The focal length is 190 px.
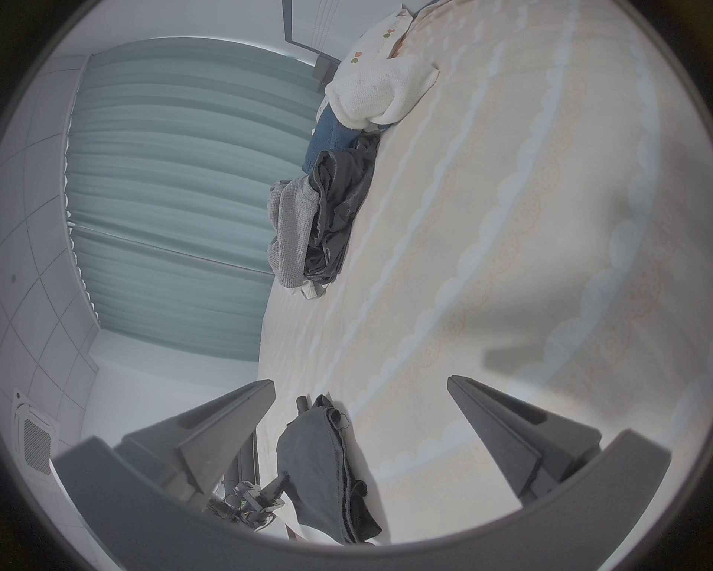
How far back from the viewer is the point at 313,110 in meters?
1.036

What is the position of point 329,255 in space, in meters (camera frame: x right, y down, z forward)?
(-0.042, -0.048, 0.300)

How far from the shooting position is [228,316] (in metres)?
1.909

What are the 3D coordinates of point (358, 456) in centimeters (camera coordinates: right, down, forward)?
(0.3, 18.8, 17.1)

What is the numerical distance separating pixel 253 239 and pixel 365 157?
153.0 centimetres

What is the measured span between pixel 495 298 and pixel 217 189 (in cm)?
172.1

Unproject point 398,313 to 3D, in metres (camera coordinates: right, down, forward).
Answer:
(0.039, 0.025, 0.174)

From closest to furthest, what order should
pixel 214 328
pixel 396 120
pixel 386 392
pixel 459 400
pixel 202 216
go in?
pixel 459 400 → pixel 386 392 → pixel 396 120 → pixel 202 216 → pixel 214 328

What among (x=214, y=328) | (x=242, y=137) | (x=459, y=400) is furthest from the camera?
(x=214, y=328)

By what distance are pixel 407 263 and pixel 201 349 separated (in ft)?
9.809

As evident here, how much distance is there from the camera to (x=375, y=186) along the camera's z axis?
0.266m

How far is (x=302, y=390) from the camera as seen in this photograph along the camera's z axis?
14.02 inches

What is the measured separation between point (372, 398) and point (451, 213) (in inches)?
7.26

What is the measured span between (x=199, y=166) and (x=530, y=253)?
176.2 cm

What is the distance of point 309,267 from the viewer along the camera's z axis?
0.304 metres

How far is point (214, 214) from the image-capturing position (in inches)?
50.17

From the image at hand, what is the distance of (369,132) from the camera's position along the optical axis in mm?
277

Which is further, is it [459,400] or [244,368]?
[244,368]

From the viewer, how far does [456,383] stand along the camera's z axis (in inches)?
3.14

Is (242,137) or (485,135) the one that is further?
(242,137)

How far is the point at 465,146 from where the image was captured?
0.131 m

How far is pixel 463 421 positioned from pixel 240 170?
5.476 ft

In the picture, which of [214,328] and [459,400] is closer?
[459,400]
